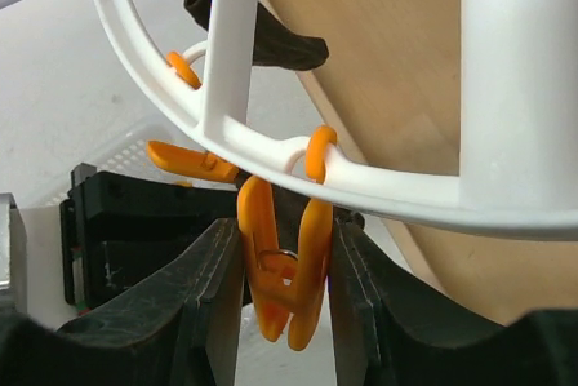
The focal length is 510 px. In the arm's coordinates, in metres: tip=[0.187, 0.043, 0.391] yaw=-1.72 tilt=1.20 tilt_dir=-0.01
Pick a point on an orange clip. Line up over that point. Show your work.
Orange clip: pixel (285, 282)
Spot straight below the gripper: (277, 224)
Error right in the picture ≈ 0.005 m
Error up in the picture ≈ -0.017 m
Picture right, in the arm's axes = (cos(yaw), sin(yaw)) = (cos(-1.72), sin(-1.72)) = (-0.149, -0.989)
Picture up, in the arm's axes = (-sin(yaw), cos(yaw)) = (0.989, -0.149)
Move = error right * picture right + error up * picture up = 0.005 * (-0.149, -0.989) + (-0.017) * (0.989, -0.149) = (-0.018, -0.002) m
Goal = tip + move = (0.187, 0.043) + (-0.018, -0.002) = (0.169, 0.041) m
Distance to move = sqrt((-0.018)^2 + (-0.002)^2) = 0.018 m
Lined up before the move (within 0.02 m)? 0.018 < 0.02, so yes
